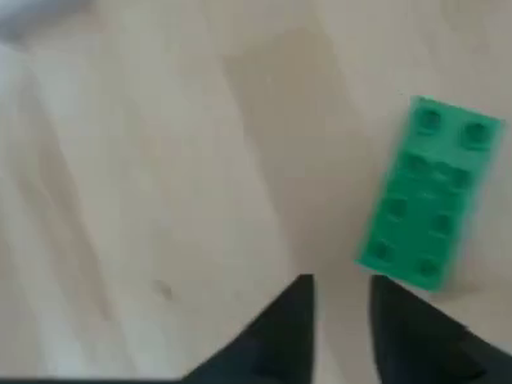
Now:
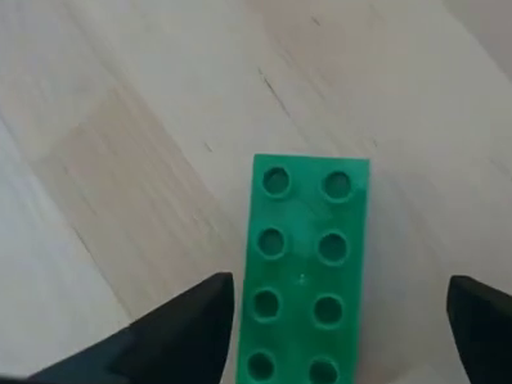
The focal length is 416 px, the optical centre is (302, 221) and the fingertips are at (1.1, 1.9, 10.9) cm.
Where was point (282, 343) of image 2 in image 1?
[401, 239]
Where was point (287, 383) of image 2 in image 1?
[397, 268]
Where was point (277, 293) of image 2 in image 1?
[408, 202]
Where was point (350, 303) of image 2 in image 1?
[459, 222]
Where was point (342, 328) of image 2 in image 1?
[449, 238]
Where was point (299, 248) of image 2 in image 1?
[435, 173]
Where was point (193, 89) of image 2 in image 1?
[368, 33]
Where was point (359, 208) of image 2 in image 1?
[486, 155]
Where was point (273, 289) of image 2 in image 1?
[407, 199]
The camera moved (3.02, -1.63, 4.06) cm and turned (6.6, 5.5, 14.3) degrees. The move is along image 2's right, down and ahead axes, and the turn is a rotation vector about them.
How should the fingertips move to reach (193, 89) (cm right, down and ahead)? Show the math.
Match in image 1: (368, 33)
Lens distortion: small
With the camera's turn undone = (368, 33) rotated by (-6.6, -5.5, -14.3) degrees = (286, 84)
Parallax in x = 286 - 193 = 93 px
Pixels from centre = 286 - 302 = -16 px
Depth = (focal length * move right - pixels from centre * move ahead) / parallax = (416 * 3.02 - (-16) * 4.06) / 93 = (1256.32 - (-64.96)) / 93 = 1321.28 / 93 = 14.2 cm
Right of the camera = (x - centre x) * depth / focal length = (193 - 302) * 14.2 / 416 = -3.7 cm
Down from the camera = (y - centre y) * depth / focal length = (89 - 221) * 14.2 / 416 = -4.5 cm
Offset = (right, down, depth) - fingertips = (-3.7, -4.5, 14.2) - (1.1, 1.9, 10.9) = (-4.8, -6.4, 3.3) cm
Between the fingers? no
